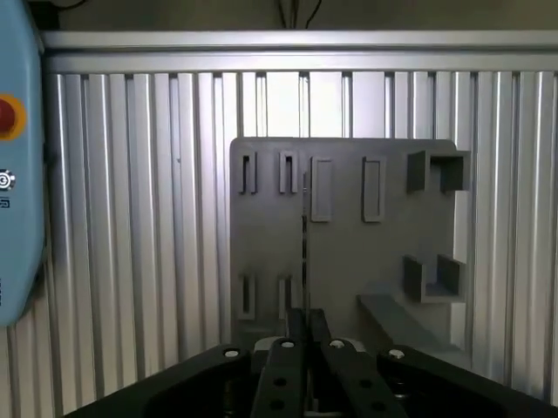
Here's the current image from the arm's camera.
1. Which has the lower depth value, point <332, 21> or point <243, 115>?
point <243, 115>
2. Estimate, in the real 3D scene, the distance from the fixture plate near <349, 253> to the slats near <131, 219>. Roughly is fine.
20 cm
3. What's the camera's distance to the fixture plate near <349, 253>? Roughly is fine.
31 cm
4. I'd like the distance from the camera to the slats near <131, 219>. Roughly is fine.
32 cm
